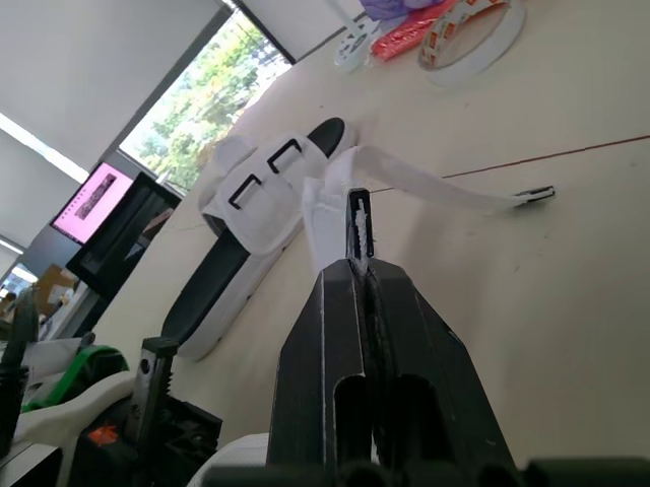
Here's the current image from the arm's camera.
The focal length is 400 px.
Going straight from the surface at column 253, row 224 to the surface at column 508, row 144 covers 0.200 m.
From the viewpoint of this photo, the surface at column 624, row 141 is 0.181 m away.
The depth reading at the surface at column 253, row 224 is 0.332 m.
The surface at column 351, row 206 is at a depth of 0.103 m.
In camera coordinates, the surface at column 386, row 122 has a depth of 0.367 m.
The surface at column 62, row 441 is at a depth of 0.160 m.
